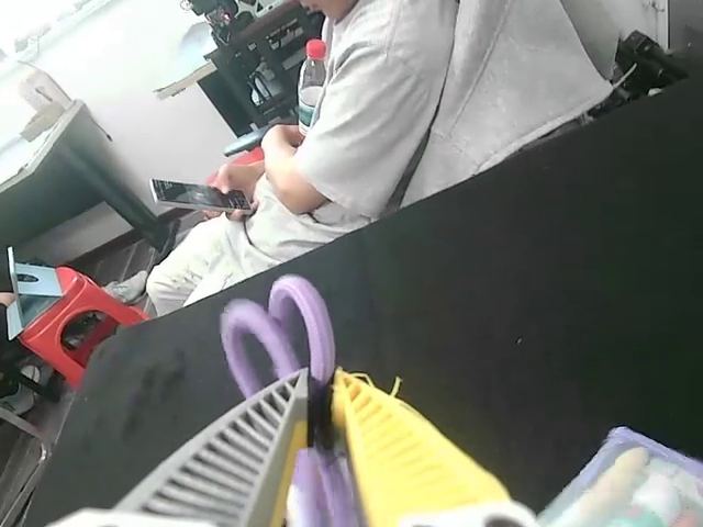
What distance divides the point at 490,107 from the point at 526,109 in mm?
43

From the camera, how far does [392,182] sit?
71.6 cm

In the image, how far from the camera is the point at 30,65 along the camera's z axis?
90.58 inches

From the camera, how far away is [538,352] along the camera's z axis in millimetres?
375

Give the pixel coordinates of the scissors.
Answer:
[320,327]

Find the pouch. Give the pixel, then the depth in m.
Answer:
(637, 483), 0.291 m

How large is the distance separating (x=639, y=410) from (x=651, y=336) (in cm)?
5.5

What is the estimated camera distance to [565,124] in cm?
59.0

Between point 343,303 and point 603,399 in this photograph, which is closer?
point 603,399

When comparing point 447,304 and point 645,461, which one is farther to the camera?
point 447,304

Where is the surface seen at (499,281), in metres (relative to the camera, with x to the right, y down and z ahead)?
(0.138, 0.019, 0.433)

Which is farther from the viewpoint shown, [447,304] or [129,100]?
[129,100]

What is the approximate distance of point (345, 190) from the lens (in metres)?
0.751

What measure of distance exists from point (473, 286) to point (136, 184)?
8.643 ft

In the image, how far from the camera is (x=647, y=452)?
30.0 centimetres

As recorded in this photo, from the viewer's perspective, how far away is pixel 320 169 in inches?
30.74

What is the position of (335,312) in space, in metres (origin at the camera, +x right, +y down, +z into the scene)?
(-0.004, 0.053, 0.505)

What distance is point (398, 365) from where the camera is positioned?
1.401 feet

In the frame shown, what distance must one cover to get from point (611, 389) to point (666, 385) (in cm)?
3.2
